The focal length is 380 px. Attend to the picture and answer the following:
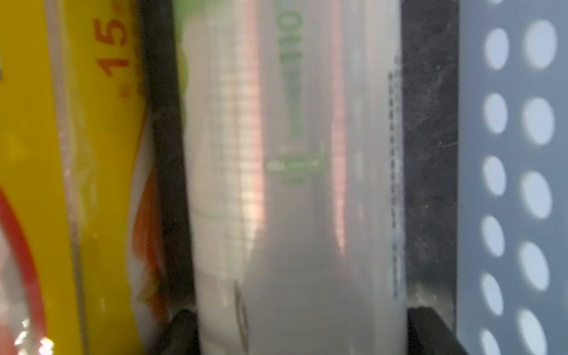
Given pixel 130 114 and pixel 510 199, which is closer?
pixel 130 114

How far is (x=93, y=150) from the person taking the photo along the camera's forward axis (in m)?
0.073

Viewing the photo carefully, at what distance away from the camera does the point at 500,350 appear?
11.5 cm

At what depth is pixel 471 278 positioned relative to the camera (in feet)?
0.397

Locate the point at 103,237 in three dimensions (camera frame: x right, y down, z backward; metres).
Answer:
(-0.035, 0.010, -0.077)

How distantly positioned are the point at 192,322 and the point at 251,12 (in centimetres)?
6.5

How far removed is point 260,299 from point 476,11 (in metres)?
0.086

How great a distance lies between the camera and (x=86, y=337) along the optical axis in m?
0.078

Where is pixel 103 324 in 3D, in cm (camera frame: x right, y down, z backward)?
(-3.5, 2.6, -8.0)

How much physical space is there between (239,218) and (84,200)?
0.030 m

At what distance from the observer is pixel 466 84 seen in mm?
105

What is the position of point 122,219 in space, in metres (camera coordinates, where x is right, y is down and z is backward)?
(-0.032, 0.007, -0.080)

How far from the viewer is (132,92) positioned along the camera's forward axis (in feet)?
0.256

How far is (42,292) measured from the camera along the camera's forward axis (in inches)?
2.88

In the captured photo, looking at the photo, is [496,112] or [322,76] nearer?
[322,76]

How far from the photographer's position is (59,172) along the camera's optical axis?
0.070 metres

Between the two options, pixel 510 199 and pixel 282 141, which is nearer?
pixel 282 141

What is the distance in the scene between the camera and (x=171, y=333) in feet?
0.291

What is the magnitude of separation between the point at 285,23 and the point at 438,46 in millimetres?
61

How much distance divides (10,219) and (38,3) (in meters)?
0.035

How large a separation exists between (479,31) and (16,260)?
4.45 inches
